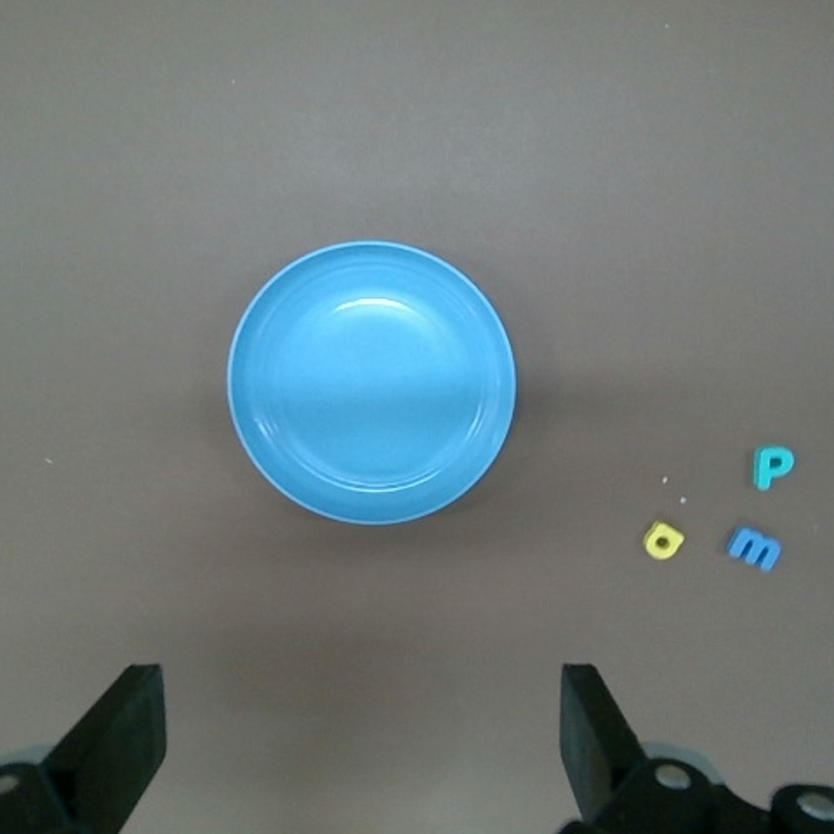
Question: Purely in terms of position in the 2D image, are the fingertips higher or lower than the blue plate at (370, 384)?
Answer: lower

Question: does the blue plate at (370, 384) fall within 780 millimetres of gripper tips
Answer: yes

